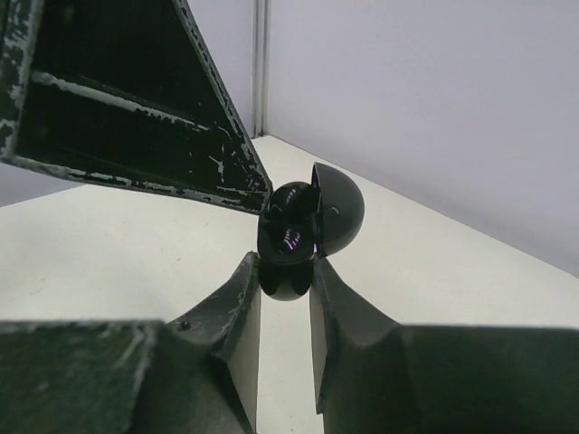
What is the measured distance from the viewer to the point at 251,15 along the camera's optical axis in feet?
2.623

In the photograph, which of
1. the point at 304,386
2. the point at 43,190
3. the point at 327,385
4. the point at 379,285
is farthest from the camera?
the point at 43,190

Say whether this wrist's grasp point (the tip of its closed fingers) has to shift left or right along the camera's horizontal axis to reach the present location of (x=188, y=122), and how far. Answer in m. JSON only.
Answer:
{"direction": "left", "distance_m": 0.030}

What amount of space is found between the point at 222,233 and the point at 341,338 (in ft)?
1.605

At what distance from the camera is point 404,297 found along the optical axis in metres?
0.457

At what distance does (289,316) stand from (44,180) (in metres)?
0.551

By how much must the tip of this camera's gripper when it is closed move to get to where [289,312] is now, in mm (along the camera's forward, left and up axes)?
(274, 0, -94)

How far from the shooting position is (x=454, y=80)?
0.570 meters

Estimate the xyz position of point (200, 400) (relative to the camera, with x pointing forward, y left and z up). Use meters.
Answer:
(0.056, 0.014, -0.029)

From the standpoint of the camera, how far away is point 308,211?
0.129m

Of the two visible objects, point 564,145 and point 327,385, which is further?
point 564,145

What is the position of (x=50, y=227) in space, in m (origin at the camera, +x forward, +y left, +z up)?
(0.524, 0.362, -0.012)

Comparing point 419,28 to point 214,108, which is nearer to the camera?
point 214,108

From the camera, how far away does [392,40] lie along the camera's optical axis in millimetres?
620

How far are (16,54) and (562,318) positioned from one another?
57.5 centimetres

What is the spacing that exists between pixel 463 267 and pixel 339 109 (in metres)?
0.414

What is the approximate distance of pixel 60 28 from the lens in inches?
3.38

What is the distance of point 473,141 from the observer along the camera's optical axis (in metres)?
0.582

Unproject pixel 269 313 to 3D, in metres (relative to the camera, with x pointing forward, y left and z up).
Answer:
(0.420, 0.026, -0.112)

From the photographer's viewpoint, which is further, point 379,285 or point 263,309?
point 379,285

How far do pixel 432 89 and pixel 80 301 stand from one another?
0.616 m

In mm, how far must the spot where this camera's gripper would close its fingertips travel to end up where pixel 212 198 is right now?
46

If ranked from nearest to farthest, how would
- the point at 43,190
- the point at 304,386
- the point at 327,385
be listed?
the point at 327,385 < the point at 304,386 < the point at 43,190

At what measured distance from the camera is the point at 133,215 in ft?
1.854

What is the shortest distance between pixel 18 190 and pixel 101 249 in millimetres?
286

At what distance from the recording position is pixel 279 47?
32.11 inches

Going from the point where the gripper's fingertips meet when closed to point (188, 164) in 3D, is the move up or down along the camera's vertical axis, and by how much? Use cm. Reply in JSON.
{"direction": "up", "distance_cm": 3.6}
